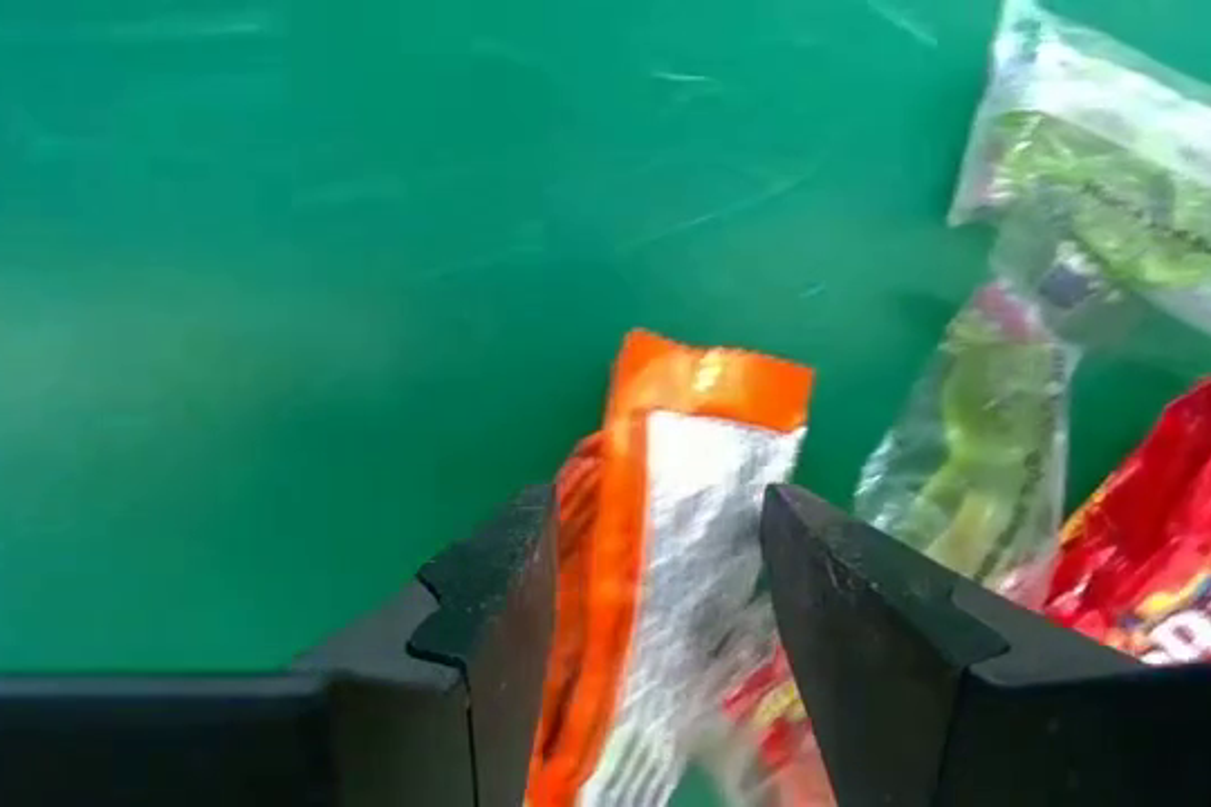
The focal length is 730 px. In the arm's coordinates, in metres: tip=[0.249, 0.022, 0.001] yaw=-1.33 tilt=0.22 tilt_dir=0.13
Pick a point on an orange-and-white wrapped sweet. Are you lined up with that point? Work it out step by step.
Orange-and-white wrapped sweet: pixel (669, 570)
Spot straight below the gripper: (681, 522)
Gap right in the picture: about -0.001 m
Gap up in the picture: about -0.006 m
Picture right, in the arm's axes = (cos(yaw), sin(yaw)) = (cos(-1.33), sin(-1.33)) = (0.238, -0.971)
Picture up, in the arm's axes = (-sin(yaw), cos(yaw)) = (0.971, 0.238)
Move = gap right * picture right + gap up * picture up = -0.001 * (0.238, -0.971) + (-0.006) * (0.971, 0.238) = (-0.006, 0.000) m
New position = tip + move = (0.249, 0.022) + (-0.006, 0.000) = (0.243, 0.022) m
Length of the move = sqrt((-0.006)^2 + 0.000^2) = 0.006 m
Lined up (within 0.02 m)? 0.006 < 0.02, so yes
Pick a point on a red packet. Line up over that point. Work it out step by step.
Red packet: pixel (1196, 527)
Spot straight below the gripper: (681, 522)
Gap right in the picture: about 0.080 m
Gap up in the picture: about -0.001 m
Picture right, in the arm's axes = (cos(yaw), sin(yaw)) = (cos(-1.33), sin(-1.33)) = (0.238, -0.971)
Picture up, in the arm's axes = (-sin(yaw), cos(yaw)) = (0.971, 0.238)
Move = gap right * picture right + gap up * picture up = 0.080 * (0.238, -0.971) + (-0.001) * (0.971, 0.238) = (0.018, -0.078) m
New position = tip + move = (0.249, 0.022) + (0.018, -0.078) = (0.267, -0.056) m
Length of the move = sqrt(0.018^2 + (-0.078)^2) = 0.080 m
Lined up already (within 0.02 m)? 0.080 >= 0.02, so no
